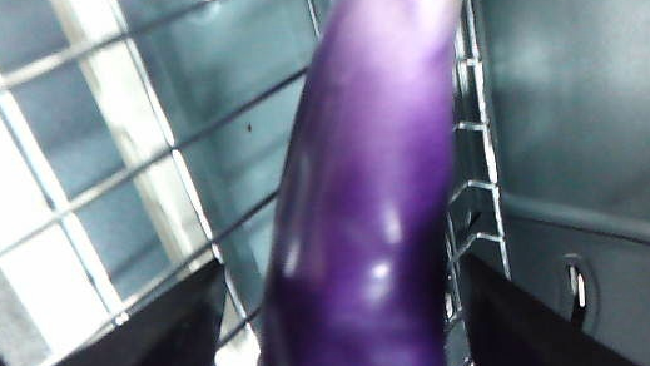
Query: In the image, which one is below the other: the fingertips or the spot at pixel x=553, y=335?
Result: the spot at pixel x=553, y=335
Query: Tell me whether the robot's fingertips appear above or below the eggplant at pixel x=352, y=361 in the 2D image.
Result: above
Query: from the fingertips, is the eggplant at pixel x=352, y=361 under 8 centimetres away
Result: yes
